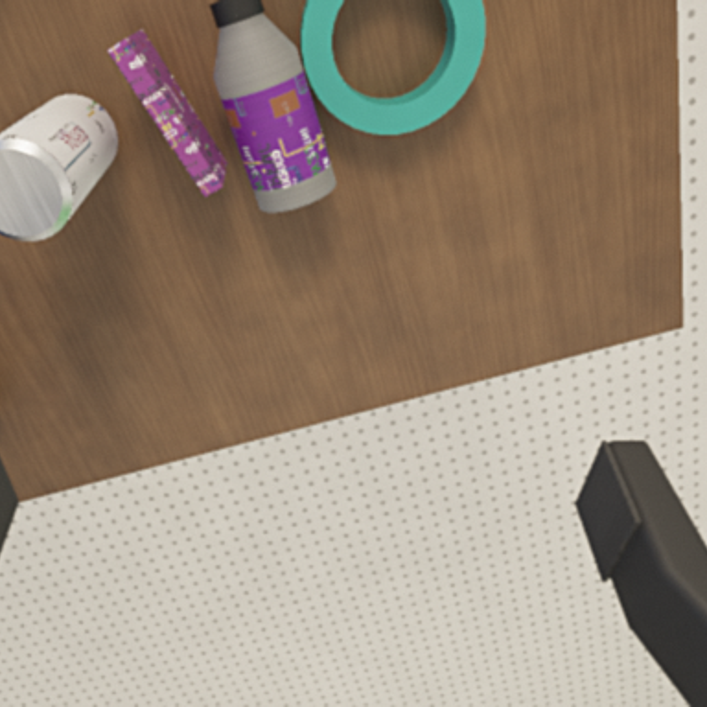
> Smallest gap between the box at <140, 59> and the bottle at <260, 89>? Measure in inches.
approx. 0.5 inches
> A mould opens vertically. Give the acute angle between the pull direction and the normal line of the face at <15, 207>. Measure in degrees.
approx. 0°
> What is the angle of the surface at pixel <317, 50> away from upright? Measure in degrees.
approx. 90°
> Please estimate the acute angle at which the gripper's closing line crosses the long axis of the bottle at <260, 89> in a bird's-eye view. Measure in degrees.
approx. 72°
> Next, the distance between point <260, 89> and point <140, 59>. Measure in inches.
approx. 2.7 inches
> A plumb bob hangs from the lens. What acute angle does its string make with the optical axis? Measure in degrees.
approx. 30°
